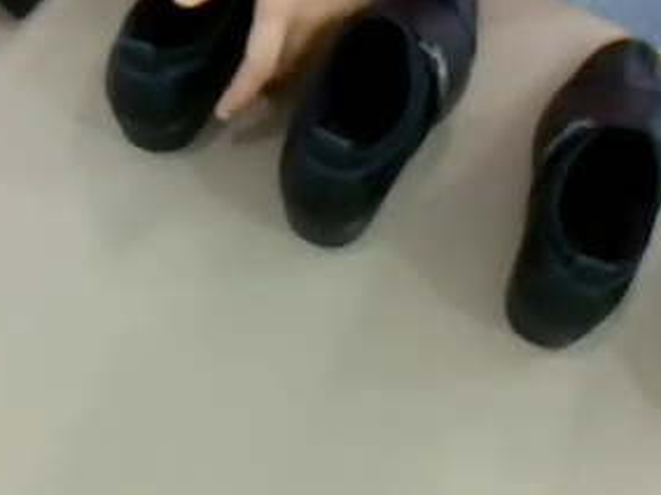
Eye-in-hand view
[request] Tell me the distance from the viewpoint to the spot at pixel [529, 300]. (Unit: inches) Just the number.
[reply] 20.5
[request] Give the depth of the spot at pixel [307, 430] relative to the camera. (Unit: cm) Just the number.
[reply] 51.4
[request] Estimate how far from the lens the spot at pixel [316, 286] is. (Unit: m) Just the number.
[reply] 0.556
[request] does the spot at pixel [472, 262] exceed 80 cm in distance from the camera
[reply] no
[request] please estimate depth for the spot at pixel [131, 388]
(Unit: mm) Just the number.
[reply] 518
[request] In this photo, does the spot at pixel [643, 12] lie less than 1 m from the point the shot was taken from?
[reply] no
